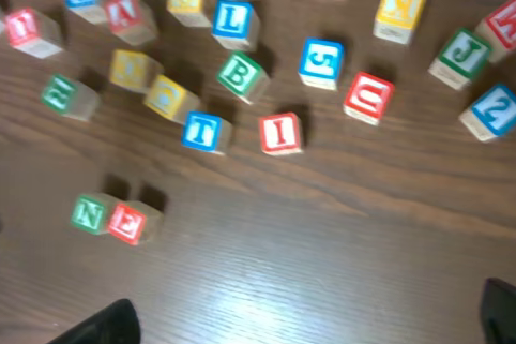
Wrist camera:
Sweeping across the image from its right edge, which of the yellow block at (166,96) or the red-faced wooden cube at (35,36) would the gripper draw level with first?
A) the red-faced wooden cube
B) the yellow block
B
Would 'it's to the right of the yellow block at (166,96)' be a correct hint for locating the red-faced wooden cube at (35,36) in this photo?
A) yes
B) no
B
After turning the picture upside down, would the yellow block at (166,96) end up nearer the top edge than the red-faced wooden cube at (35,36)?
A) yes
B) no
A
